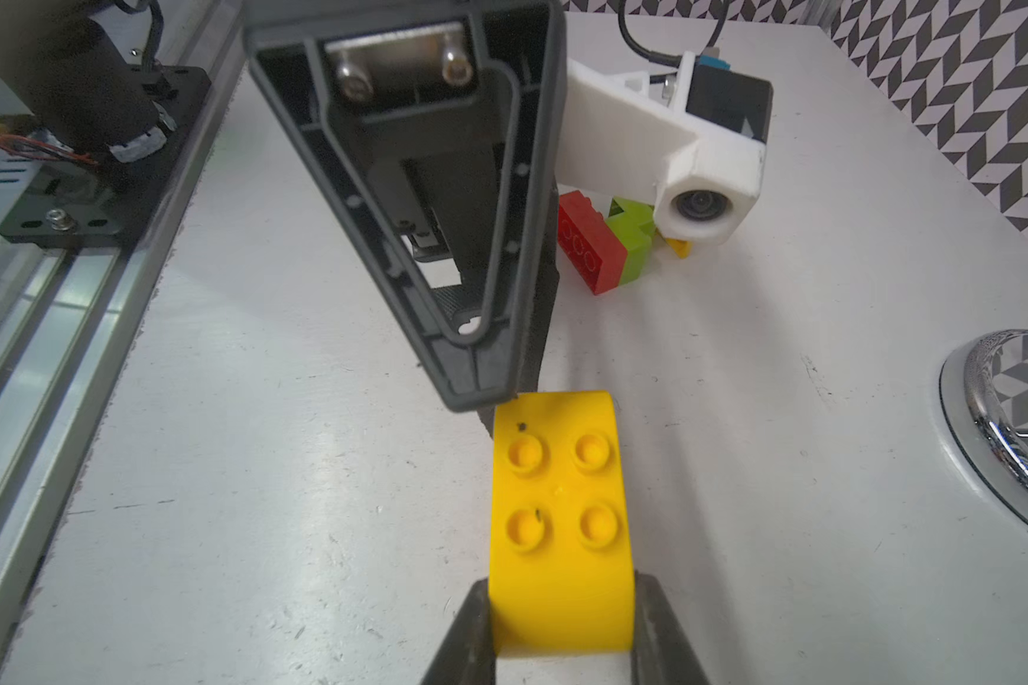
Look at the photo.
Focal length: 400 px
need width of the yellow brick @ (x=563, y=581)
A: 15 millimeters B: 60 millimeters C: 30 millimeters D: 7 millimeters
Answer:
C: 30 millimeters
